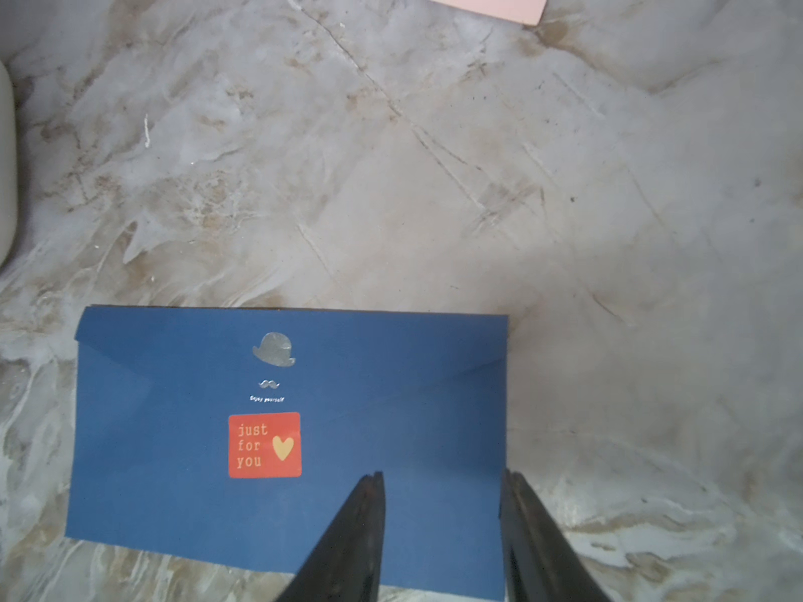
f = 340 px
With respect to the gripper, is the navy envelope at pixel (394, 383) located on the left or on the right? Tell me briefly. Looks like left.
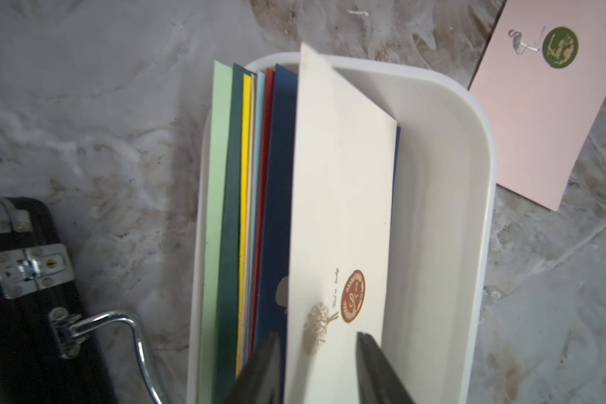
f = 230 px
With respect to the gripper, is the shallow white plastic box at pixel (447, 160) located on the left or on the right? Tell me briefly. Looks like right.
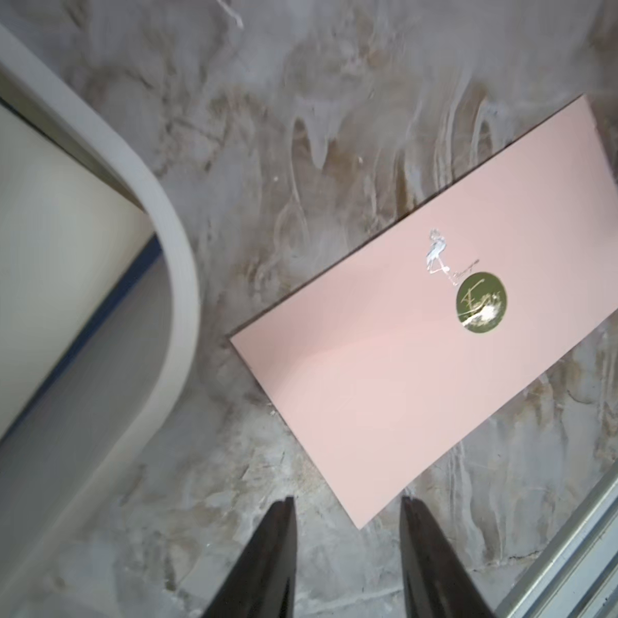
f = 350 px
With respect to the gripper, is the envelope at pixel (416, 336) located on the left or on the right? Tell me briefly. Looks like right.
